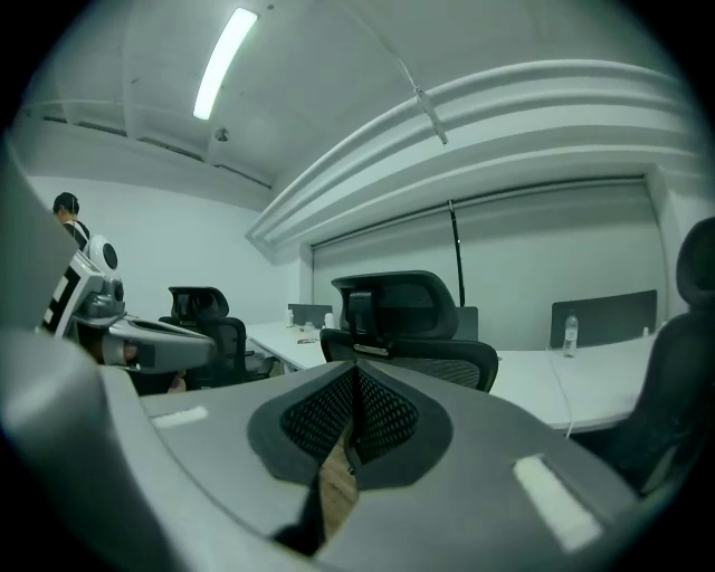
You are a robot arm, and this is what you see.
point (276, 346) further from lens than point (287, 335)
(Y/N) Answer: N.
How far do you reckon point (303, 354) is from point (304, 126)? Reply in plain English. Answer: Taking depth into account, point (303, 354) and point (304, 126) are 98.5 inches apart.
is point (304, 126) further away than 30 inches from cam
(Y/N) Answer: Y.
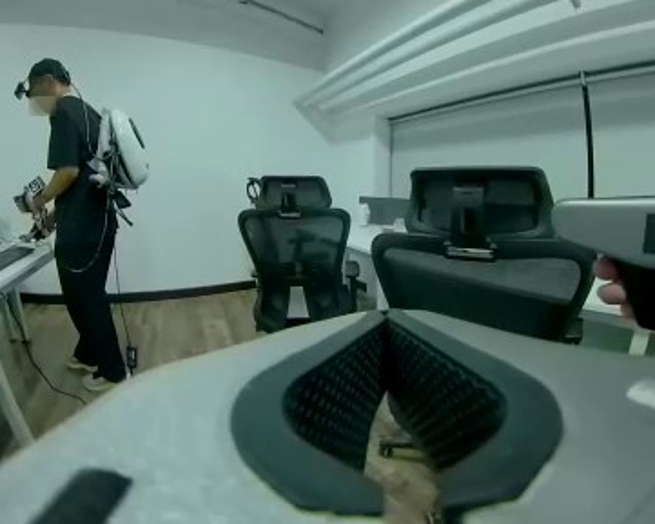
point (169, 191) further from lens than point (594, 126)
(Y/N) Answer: Y.
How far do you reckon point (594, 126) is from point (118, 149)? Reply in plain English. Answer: Taking depth into account, point (594, 126) and point (118, 149) are 97.6 inches apart.
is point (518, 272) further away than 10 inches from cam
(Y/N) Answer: Y.
